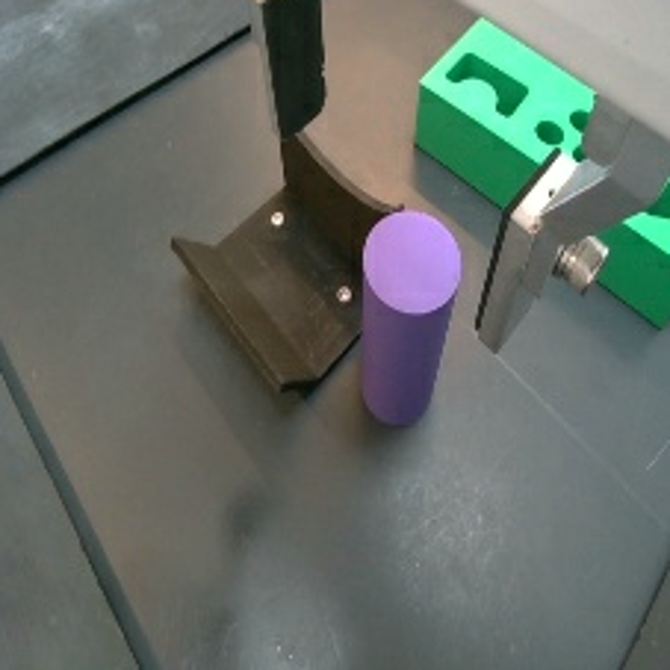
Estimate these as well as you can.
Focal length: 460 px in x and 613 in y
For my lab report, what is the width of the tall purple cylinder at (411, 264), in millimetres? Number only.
44
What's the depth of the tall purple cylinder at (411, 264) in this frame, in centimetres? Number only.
23.1
